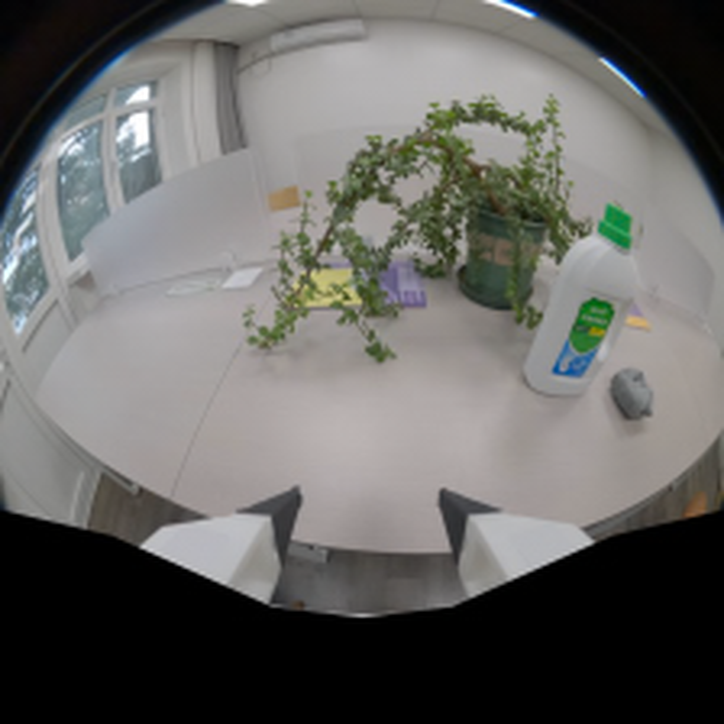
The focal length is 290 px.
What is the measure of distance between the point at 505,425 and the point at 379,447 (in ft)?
0.494

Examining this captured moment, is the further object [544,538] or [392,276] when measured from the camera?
[392,276]

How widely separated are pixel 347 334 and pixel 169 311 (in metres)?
0.462

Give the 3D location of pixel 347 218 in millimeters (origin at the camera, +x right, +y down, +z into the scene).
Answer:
(-20, -196, 343)

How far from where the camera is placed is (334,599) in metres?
0.686

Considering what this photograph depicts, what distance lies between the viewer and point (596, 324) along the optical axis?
22.6cm

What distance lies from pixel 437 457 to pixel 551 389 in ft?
0.590

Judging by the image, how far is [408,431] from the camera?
305mm

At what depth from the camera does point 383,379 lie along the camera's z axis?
36.1cm

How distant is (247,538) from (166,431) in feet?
1.105

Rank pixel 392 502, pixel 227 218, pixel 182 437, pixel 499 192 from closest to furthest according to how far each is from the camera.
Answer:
pixel 392 502 → pixel 499 192 → pixel 182 437 → pixel 227 218

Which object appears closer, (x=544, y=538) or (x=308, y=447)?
(x=544, y=538)

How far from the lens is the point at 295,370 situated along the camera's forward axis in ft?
1.262

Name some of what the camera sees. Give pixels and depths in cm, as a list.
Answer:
- white table (244, 405): 34.6 cm
- green pot (502, 250): 37.5 cm
- white detergent bottle (580, 311): 22.6 cm

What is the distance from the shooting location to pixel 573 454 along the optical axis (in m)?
0.251

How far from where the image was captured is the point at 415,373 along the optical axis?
0.365m

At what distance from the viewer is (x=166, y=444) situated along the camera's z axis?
30.4 cm

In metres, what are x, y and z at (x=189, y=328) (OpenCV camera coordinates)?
(-0.350, -0.073, 0.492)
